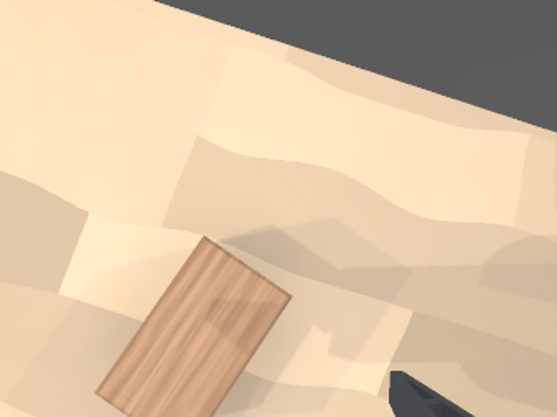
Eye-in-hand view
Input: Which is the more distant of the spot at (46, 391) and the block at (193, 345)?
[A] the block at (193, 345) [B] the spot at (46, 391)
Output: B
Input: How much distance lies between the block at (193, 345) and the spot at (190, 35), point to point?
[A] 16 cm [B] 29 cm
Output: A
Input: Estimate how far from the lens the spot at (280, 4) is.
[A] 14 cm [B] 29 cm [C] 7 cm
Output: B
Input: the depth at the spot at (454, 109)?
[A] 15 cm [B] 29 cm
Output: B
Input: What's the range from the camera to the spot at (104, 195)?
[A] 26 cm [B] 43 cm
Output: A
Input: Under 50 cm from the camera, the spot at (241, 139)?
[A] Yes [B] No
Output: A
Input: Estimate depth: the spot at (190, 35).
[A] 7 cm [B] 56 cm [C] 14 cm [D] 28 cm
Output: D
